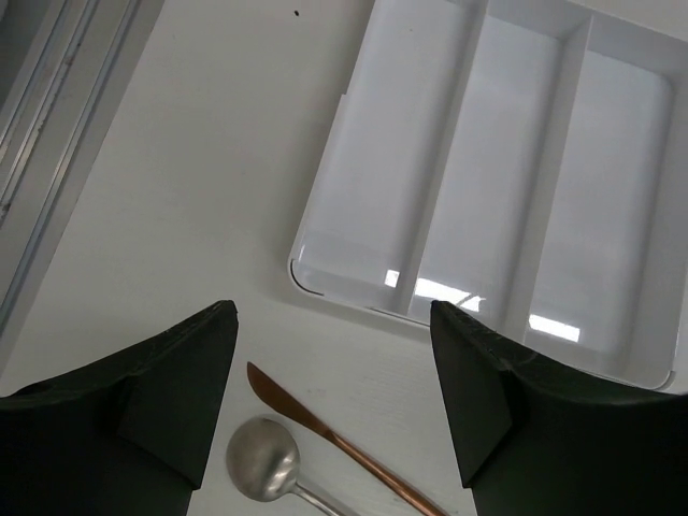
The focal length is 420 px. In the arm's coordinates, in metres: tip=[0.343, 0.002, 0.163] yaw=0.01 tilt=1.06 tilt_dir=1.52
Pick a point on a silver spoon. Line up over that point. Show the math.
Silver spoon: pixel (263, 459)
Going straight down, the gripper lands at: (317, 323)
Gap right in the image ≈ -0.035 m
Gap up in the image ≈ -0.090 m
Image right, in the arm's axes = (cos(yaw), sin(yaw)) = (cos(0.01), sin(0.01)) = (1.000, 0.010)
Image up, in the arm's axes = (-sin(yaw), cos(yaw)) = (-0.010, 1.000)
Move = gap right × image right + gap up × image up = -0.035 × (1.000, 0.010) + (-0.090) × (-0.010, 1.000) = (-0.034, -0.090) m
Target = tip + move = (0.343, 0.002) + (-0.034, -0.090) = (0.309, -0.088) m
Length of the move = √((-0.034)² + (-0.090)²) = 0.096 m
Lined up before the move (within 0.02 m)? 0.096 ≥ 0.02, so no
